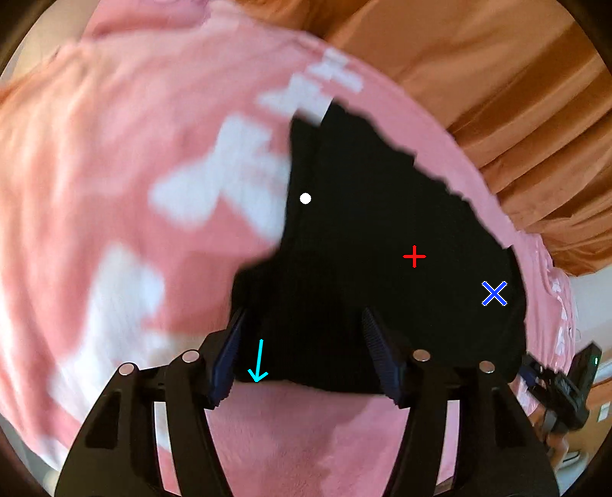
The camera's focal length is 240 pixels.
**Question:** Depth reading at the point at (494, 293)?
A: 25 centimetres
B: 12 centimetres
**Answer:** A

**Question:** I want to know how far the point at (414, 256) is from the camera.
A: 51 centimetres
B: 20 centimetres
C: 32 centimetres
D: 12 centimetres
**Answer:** B

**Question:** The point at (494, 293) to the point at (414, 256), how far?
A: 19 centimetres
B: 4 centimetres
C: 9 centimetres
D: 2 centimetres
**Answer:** A

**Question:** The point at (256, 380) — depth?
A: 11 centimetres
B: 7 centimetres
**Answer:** A

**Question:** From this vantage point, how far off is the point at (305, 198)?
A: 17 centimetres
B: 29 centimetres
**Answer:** A

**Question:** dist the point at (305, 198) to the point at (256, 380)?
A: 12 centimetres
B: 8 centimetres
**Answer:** A

